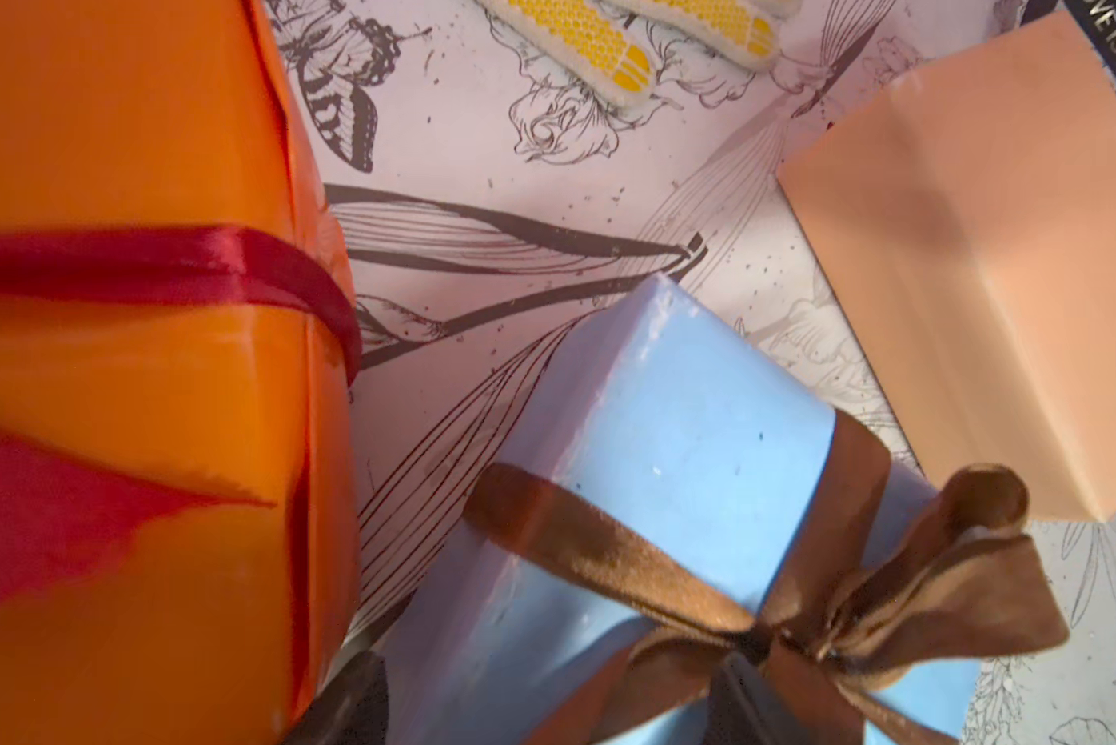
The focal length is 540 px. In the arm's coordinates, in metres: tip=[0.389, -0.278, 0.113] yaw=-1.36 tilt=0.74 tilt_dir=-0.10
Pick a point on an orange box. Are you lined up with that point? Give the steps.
Orange box: at (1034, 306)
Where the gripper would land if lowered straight down: (530, 661)
Offset right in the image ~ 0.192 m
Offset up in the image ~ 0.096 m
Image right, in the arm's axes = (cos(yaw), sin(yaw)) = (cos(-1.36), sin(-1.36)) = (0.209, -0.978)
Image up, in the arm's axes = (-sin(yaw), cos(yaw)) = (0.978, 0.209)
Move = offset right * image right + offset up * image up = 0.192 * (0.209, -0.978) + 0.096 * (0.978, 0.209) = (0.134, -0.168) m
Goal = tip + move = (0.389, -0.278) + (0.134, -0.168) = (0.523, -0.446) m
Distance to move = sqrt(0.134**2 + (-0.168)**2) = 0.215 m
Lined up (within 0.02 m)? 0.215 >= 0.02, so no
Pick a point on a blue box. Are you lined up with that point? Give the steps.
Blue box: at (666, 423)
Where the gripper would land if lowered straight down: (530, 661)
Offset right in the image ~ 0.033 m
Offset up in the image ~ 0.047 m
Image right, in the arm's axes = (cos(yaw), sin(yaw)) = (cos(-1.36), sin(-1.36)) = (0.209, -0.978)
Image up, in the arm's axes = (-sin(yaw), cos(yaw)) = (0.978, 0.209)
Move = offset right * image right + offset up * image up = 0.033 * (0.209, -0.978) + 0.047 * (0.978, 0.209) = (0.053, -0.022) m
Goal = tip + move = (0.389, -0.278) + (0.053, -0.022) = (0.442, -0.300) m
Distance to move = sqrt(0.053**2 + (-0.022)**2) = 0.057 m
Lined up (within 0.02 m)? 0.057 >= 0.02, so no
